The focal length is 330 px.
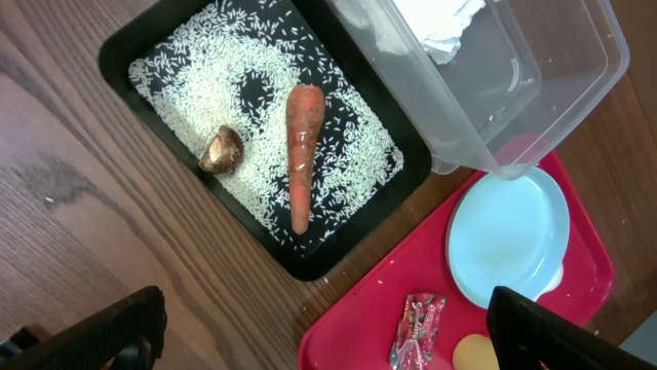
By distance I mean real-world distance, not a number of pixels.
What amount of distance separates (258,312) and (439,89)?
0.282m

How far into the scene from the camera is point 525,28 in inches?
14.93

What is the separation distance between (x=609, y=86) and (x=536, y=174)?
0.129 metres

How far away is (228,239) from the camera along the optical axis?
33.5 cm

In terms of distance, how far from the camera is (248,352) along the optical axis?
0.356 metres

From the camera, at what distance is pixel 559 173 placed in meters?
0.425

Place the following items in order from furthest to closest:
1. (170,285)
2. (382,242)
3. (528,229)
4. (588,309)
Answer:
1. (588,309)
2. (528,229)
3. (382,242)
4. (170,285)

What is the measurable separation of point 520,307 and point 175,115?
1.006 feet

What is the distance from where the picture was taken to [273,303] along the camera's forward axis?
0.357 metres

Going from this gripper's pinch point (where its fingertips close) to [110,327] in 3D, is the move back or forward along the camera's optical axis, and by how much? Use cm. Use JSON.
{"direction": "back", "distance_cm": 2.3}

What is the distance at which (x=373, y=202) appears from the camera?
36.9 centimetres

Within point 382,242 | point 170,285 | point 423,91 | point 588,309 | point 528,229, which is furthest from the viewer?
point 588,309

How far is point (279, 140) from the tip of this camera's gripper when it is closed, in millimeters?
255

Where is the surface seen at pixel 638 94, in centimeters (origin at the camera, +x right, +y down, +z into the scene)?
(43.8, -13.0, 46.8)

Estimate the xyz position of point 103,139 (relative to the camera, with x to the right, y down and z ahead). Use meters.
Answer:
(-0.201, -0.041, 0.294)

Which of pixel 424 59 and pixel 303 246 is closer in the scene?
pixel 424 59

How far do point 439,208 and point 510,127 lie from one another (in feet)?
0.398

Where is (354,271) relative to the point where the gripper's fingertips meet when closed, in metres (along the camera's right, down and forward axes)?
(0.030, 0.064, 0.284)

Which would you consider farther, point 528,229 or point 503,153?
point 528,229

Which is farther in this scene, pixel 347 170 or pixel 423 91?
pixel 347 170

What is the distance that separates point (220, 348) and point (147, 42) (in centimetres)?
30.3

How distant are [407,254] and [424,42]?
23.2cm

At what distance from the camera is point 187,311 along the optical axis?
1.092 ft

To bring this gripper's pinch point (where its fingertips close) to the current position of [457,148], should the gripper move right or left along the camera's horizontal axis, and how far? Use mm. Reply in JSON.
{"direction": "right", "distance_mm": 124}

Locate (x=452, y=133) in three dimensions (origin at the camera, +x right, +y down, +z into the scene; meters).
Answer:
(0.113, -0.048, 0.305)

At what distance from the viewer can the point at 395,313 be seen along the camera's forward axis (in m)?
0.398

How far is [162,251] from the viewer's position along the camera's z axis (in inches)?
12.58
